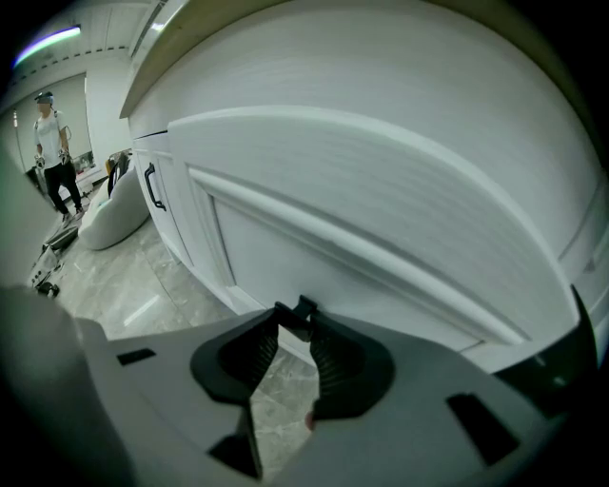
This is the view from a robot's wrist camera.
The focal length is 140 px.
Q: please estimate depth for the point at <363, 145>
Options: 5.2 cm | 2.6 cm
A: 5.2 cm
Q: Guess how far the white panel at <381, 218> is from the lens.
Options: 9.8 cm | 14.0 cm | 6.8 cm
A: 6.8 cm
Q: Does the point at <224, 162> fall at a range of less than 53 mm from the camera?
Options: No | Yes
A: No
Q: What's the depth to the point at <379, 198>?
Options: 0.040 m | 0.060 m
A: 0.060 m
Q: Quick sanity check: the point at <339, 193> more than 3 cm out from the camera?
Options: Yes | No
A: Yes
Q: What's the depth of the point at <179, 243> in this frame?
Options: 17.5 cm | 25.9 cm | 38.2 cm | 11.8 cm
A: 38.2 cm
